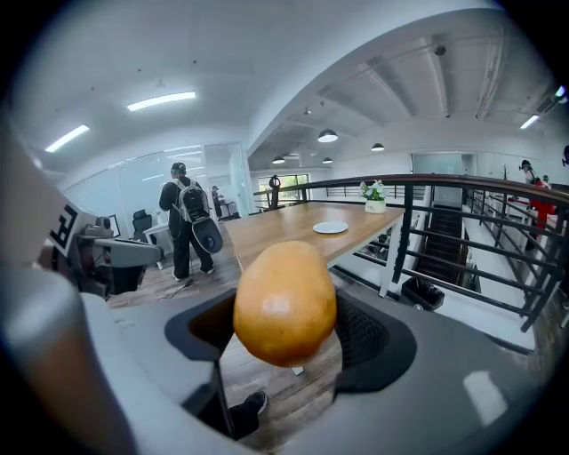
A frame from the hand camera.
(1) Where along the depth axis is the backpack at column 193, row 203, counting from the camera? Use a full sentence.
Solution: In camera coordinates, the backpack at column 193, row 203 has a depth of 1.29 m.
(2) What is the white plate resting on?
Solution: The white plate is on the wooden table.
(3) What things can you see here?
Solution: Orange-yellow fruit-like object, gripper, wooden table, white plate, potted plant, person with backpack, railing, ceiling lights
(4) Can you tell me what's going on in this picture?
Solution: A gripper holds a smooth orange-yellow object in front of a wooden table in a bright indoor space, with a person wearing a backpack standing nearby and a railing around a lower level.
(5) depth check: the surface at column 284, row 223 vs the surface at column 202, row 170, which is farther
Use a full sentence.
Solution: In this photo, of the surface at column 284, row 223 and the surface at column 202, row 170, the more distant one is the surface at column 202, row 170.
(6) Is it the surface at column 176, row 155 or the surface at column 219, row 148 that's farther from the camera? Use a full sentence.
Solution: Measured from the camera, the farther of the surface at column 176, row 155 and the surface at column 219, row 148 is the surface at column 219, row 148.
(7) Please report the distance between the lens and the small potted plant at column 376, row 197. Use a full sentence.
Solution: By my estimate, the small potted plant at column 376, row 197 is 0.68 m from the camera.
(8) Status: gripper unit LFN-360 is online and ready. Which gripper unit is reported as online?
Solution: The gripper unit reported online is LFN-360.
